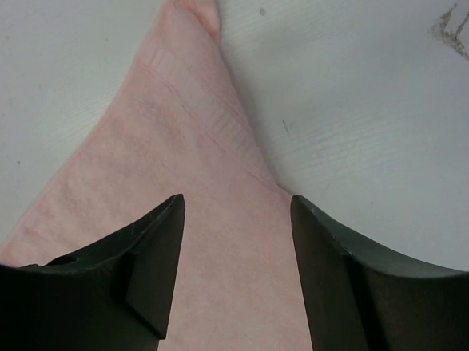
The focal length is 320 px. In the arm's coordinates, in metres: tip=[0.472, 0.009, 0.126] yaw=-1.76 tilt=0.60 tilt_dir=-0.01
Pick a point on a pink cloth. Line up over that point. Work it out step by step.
Pink cloth: at (173, 135)
Going straight down, the gripper lands at: (254, 149)
Offset right in the image ~ -0.067 m
Offset up in the image ~ 0.010 m
Image right, in the arm's axes = (cos(yaw), sin(yaw)) = (cos(-1.76), sin(-1.76)) = (-0.188, -0.982)
Image up, in the arm's axes = (-sin(yaw), cos(yaw)) = (0.982, -0.188)
Move = offset right * image right + offset up * image up = -0.067 * (-0.188, -0.982) + 0.010 * (0.982, -0.188) = (0.022, 0.064) m
Goal = tip + move = (0.472, 0.009) + (0.022, 0.064) = (0.494, 0.073) m
Length of the move = sqrt(0.022**2 + 0.064**2) = 0.068 m
Lined up to begin with (within 0.02 m)? 0.068 >= 0.02, so no
